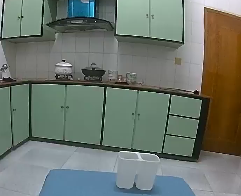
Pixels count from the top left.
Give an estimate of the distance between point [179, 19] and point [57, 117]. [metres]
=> Around 1.90 meters.
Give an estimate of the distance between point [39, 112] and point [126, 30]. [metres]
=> Around 1.46 meters.
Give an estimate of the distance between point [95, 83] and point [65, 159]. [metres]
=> Around 0.92 meters.
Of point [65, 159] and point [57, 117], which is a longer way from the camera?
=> Point [57, 117].
